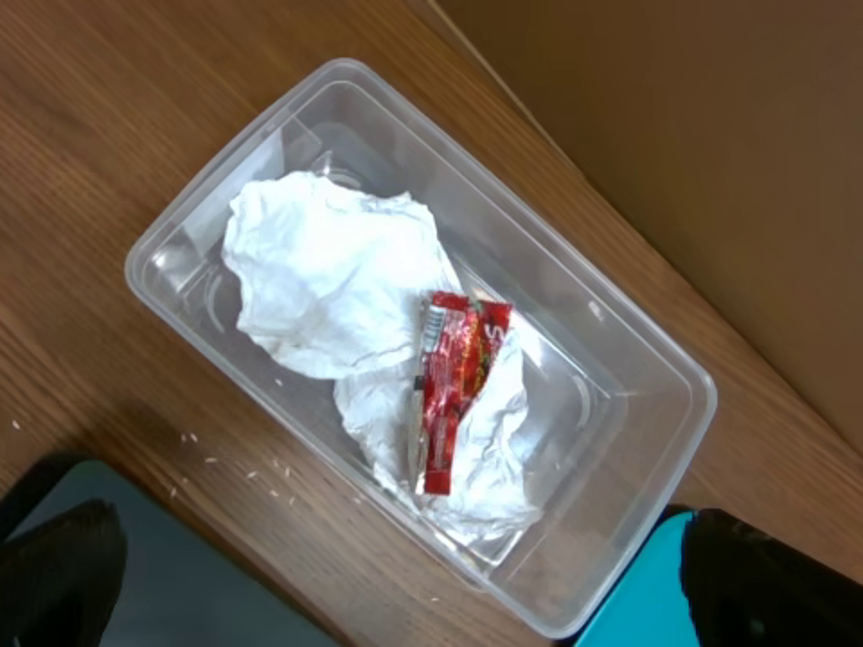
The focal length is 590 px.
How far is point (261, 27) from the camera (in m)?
0.447
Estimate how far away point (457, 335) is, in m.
0.399
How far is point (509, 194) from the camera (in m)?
0.353
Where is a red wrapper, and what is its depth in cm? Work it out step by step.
Pixel: (466, 324)
Edges: (432, 492), (470, 300)
Apparent size = √((470 − 432)² + (492 − 300)²) = 196 px
Actual size ≈ 13.2 cm
Distance = focal length × actual size ÷ apparent size = 590 × 13.2 ÷ 196 = 39.7 cm
